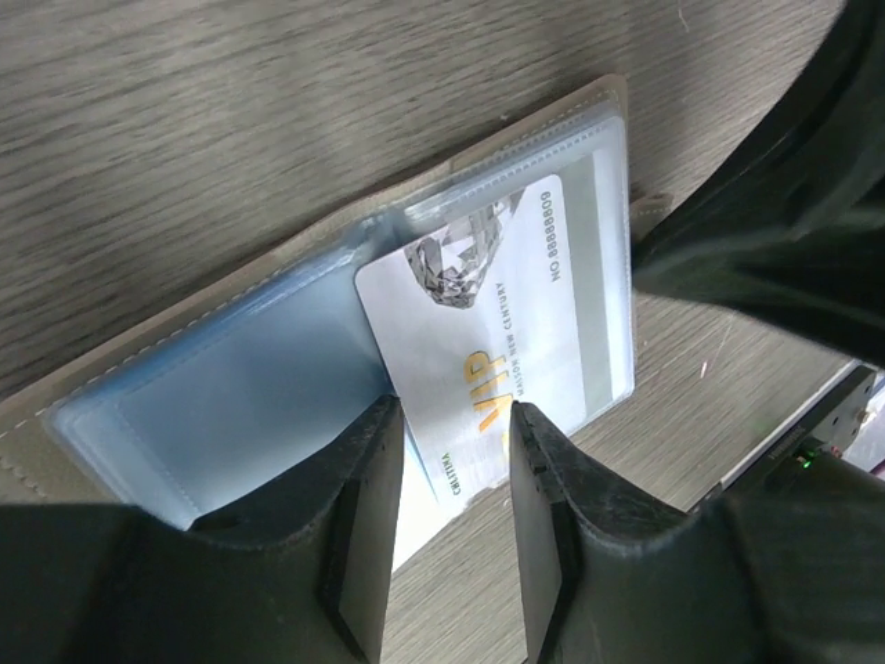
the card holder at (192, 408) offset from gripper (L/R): 50 millimeters left
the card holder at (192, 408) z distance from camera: 115 millimeters
